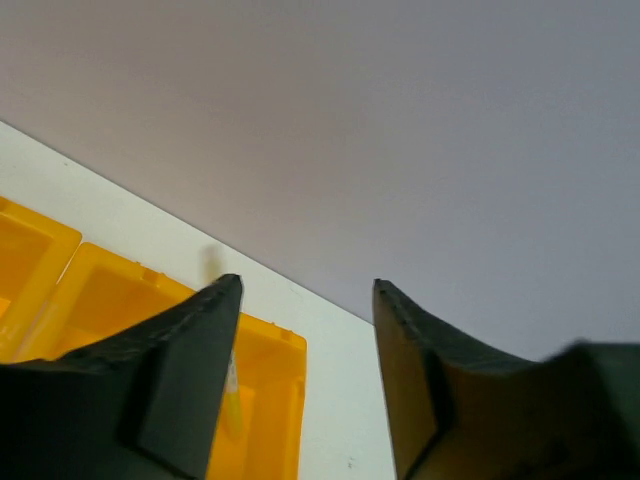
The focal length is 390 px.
- the surface at 552,345 depth from viewpoint (centimeters): 45.0
- range to the surface at 596,31 (centimeters): 20.3
- the surface at 562,190 minus the surface at 48,55 depth (centimeters): 5.3
- farther from lens, the surface at 409,203 or the surface at 480,109: surface at 409,203
- the surface at 440,314 distance to camera (centimeters): 41.3
- the surface at 48,55 ↔ the surface at 409,203 distance (centimeters): 25.2
- 3D dist the surface at 480,109 to the surface at 562,190 (centimeters): 9.8
